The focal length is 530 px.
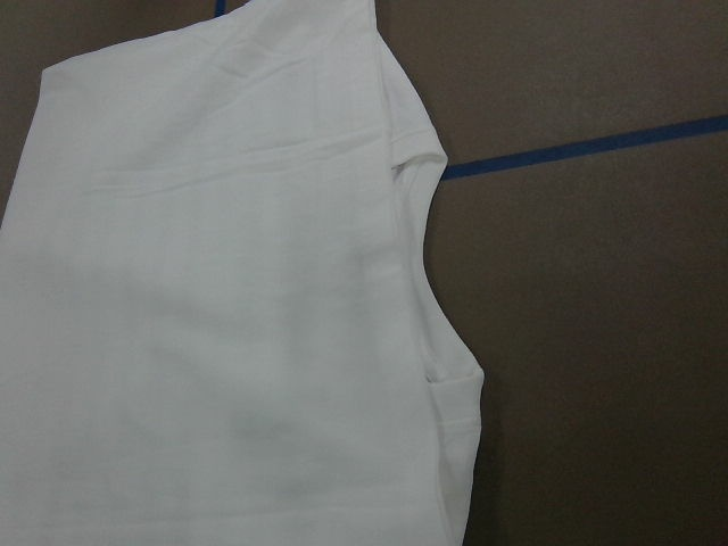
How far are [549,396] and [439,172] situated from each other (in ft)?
0.498

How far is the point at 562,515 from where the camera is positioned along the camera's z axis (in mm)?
248

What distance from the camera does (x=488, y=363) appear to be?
0.935 ft

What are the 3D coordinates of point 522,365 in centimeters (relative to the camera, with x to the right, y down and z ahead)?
(8.3, 5.0, 27.9)

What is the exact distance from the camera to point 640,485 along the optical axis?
244 millimetres

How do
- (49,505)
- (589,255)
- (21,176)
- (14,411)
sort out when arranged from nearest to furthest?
1. (589,255)
2. (49,505)
3. (14,411)
4. (21,176)

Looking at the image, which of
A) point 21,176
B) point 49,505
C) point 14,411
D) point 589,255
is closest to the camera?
point 589,255

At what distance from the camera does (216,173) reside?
1.294ft

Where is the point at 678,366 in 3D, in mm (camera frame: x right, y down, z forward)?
(154, 47, 259)

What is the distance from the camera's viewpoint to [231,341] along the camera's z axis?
0.334 meters

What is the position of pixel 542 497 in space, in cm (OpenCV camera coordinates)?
(8.5, 10.9, 25.4)

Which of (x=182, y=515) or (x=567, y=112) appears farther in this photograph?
(x=567, y=112)

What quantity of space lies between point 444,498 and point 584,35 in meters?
0.304

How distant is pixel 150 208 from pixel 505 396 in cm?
29.0

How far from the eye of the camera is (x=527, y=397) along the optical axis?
273 mm

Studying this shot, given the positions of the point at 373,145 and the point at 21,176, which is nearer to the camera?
the point at 373,145

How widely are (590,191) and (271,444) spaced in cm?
23.6

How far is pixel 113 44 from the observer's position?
19.74 inches

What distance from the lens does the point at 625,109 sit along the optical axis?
1.051 feet

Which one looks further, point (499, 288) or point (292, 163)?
point (292, 163)

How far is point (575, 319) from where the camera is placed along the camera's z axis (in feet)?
0.921

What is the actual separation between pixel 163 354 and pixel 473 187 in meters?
0.228

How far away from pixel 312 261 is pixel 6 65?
17.65 inches
